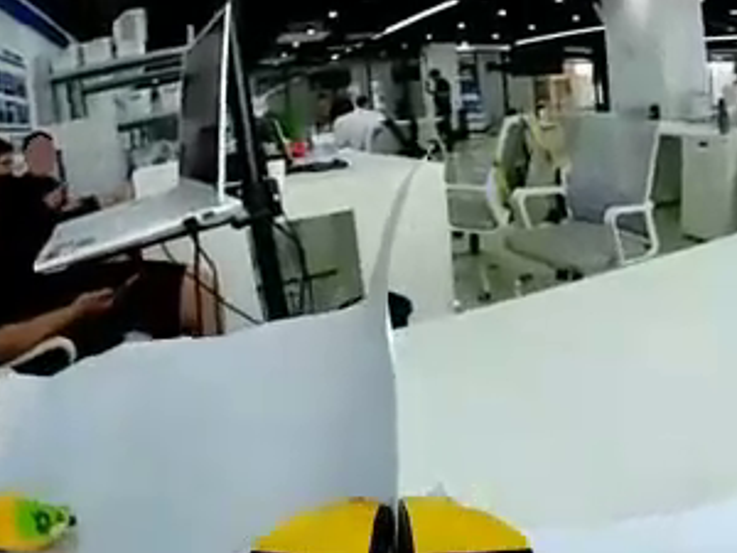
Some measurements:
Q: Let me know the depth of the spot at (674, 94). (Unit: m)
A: 5.14m from the camera.
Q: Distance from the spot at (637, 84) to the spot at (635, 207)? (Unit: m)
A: Straight line: 4.75m.
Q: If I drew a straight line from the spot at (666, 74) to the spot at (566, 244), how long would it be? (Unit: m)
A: Around 4.58m.
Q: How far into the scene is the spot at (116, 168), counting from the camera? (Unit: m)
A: The spot at (116, 168) sits about 4.22m away.
